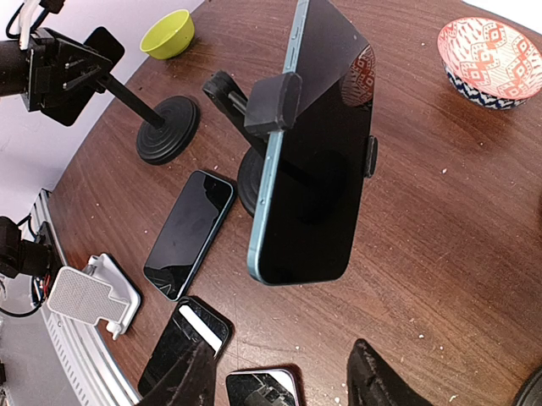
Suppose the camera were aimed squarely at the dark phone at (201, 206). Which way, right or left, should it pan to center the blue-edged phone at (306, 216)?
right
If an object sitting exactly at the photo's centre swapped places with the patterned bowl at (492, 63), which way would that object move, left or right?
right
Is the gripper's right side, from the camera's view, the side facing the dark phone at (201, 206)?
no
